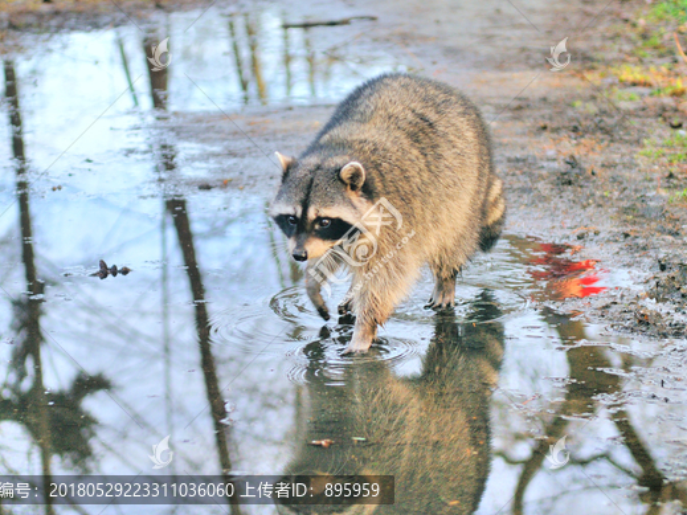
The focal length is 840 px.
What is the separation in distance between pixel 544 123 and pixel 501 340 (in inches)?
191

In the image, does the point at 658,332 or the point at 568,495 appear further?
the point at 658,332

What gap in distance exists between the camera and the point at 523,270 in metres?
6.00

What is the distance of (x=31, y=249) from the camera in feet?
21.5

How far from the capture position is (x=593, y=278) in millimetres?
5638

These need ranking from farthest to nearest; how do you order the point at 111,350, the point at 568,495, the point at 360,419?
1. the point at 111,350
2. the point at 360,419
3. the point at 568,495

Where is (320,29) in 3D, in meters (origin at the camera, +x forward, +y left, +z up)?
(13.41, 0.36, 3.63)

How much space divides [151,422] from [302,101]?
698 cm

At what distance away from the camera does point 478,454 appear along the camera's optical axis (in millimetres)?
3729

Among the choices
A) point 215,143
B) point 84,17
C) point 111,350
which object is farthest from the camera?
point 84,17

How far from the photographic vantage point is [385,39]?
12693mm

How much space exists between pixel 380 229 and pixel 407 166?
529mm

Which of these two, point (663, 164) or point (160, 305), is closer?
point (160, 305)

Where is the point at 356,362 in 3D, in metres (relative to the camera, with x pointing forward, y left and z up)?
(4.80, -0.08, -0.60)

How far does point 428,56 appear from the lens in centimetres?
1182

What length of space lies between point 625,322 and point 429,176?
1519 millimetres

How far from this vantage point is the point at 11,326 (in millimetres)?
5251

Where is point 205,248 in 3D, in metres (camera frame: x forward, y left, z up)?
(6.58, 1.07, 0.07)

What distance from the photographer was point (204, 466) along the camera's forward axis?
3.74m

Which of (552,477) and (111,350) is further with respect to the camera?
(111,350)

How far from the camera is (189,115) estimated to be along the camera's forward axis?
1026cm

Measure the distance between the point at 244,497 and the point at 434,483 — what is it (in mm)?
797

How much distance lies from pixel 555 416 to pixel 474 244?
2143mm
